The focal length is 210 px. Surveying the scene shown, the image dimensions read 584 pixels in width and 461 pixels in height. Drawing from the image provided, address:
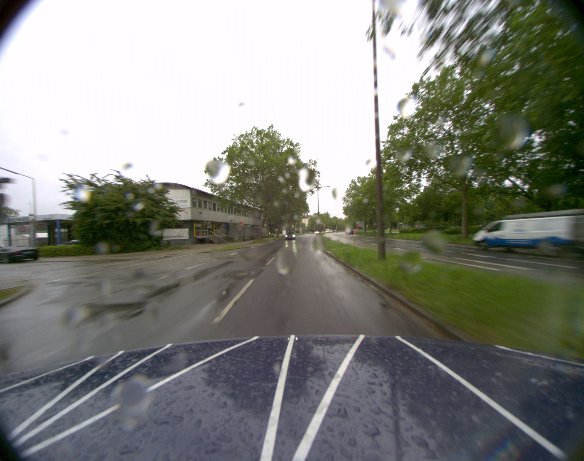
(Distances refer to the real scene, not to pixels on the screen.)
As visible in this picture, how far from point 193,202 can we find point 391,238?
3427 centimetres

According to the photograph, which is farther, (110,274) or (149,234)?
(149,234)

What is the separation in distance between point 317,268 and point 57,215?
3874 cm

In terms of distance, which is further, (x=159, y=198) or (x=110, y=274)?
(x=159, y=198)

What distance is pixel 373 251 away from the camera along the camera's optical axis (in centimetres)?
1156

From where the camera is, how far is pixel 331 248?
15337mm

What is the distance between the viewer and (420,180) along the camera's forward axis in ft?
74.2

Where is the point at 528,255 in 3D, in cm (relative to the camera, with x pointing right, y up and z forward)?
(1276, -123, 1111)

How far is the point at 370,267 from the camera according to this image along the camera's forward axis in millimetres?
7920

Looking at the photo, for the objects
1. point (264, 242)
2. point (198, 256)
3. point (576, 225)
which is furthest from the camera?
point (264, 242)

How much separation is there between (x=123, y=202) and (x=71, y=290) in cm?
1658

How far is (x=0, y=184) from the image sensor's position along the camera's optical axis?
7147 millimetres

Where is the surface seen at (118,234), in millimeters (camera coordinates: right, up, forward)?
(-17004, -132, 19956)

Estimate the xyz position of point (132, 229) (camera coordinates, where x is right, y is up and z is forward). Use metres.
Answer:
(-15.89, 0.38, 20.34)

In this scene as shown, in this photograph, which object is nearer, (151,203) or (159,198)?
(151,203)

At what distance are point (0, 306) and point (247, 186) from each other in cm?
2374

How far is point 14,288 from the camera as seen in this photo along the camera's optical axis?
699cm

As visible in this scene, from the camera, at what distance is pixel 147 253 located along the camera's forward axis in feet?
64.7

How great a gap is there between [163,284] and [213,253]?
1137cm

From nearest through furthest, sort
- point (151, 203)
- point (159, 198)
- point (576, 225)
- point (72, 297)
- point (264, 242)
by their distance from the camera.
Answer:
1. point (72, 297)
2. point (576, 225)
3. point (151, 203)
4. point (159, 198)
5. point (264, 242)

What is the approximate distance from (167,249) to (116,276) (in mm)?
15941

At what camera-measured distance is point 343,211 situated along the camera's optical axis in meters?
69.2

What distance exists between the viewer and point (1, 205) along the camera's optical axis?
7185 millimetres
